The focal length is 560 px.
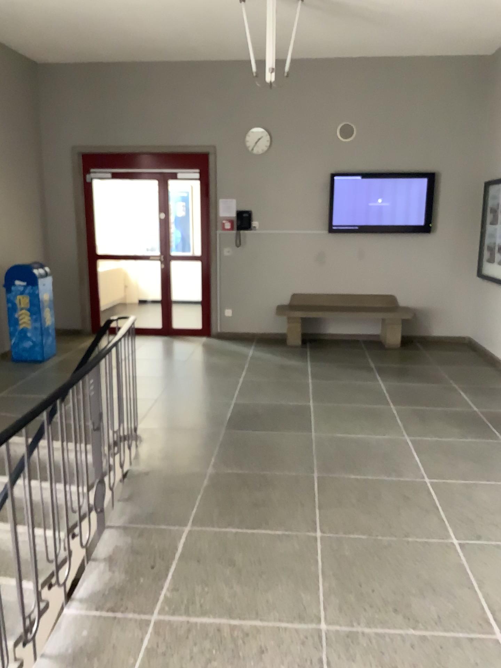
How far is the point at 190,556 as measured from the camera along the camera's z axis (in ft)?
8.84

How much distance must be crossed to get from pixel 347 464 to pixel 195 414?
1.44m

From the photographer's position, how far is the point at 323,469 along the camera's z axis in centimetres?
361

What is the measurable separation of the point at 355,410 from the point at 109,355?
2099 millimetres

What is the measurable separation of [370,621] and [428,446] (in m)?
1.89

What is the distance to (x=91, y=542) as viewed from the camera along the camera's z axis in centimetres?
274

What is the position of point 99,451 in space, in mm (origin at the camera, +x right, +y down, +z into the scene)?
(-789, 655, 2938)

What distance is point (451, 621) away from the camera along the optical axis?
7.44ft

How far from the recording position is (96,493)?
2861 mm

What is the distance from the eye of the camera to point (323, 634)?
2195mm

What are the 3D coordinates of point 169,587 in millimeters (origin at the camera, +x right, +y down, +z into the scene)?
(-352, 1149, 2469)

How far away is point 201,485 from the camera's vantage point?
3402 millimetres

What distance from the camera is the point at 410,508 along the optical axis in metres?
3.12

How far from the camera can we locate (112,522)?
2.98 metres

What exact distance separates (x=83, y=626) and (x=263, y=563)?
2.75ft

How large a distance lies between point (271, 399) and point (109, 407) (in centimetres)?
190

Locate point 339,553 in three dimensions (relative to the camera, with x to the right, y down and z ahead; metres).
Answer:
(0.44, 1.10, 2.71)
